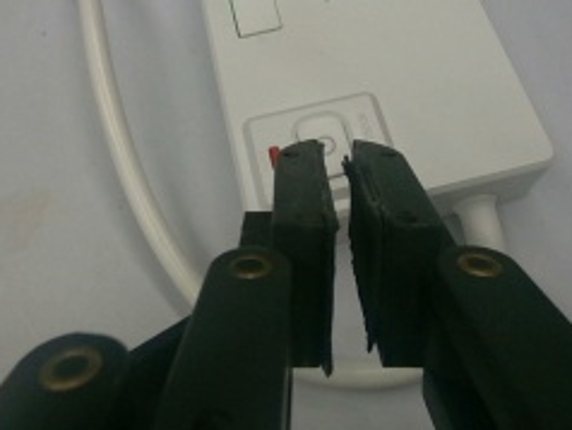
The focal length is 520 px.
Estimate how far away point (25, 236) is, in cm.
16.2
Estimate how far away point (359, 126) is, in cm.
14.3
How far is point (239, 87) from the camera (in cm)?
15.3
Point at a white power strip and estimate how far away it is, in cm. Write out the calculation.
Pixel: (359, 56)
Endpoints: (215, 57), (479, 4)
Apparent size = √((479 − 215)² + (57 − 4)²) = 269 px
True size ≈ 8.3 cm
Distance = focal length × true size ÷ apparent size = 520 × 8.3 ÷ 269 = 16.0 cm
